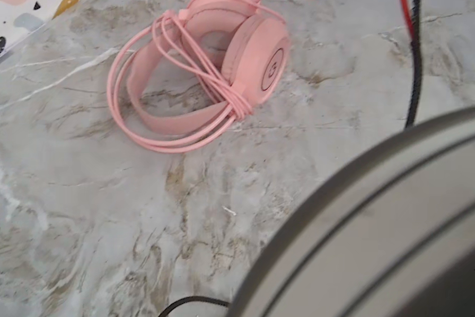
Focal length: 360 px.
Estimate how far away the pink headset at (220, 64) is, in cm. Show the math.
Physical size ≈ 15.9 cm
Edges: (181, 9), (253, 112)
Apparent size = √((253 - 181)² + (112 - 9)²) = 126 px
Depth = focal length · physical size / apparent size = 360 · 15.9 / 126 = 45.4 cm
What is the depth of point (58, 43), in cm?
53.4
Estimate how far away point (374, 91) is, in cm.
47.7
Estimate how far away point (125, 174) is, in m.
0.430
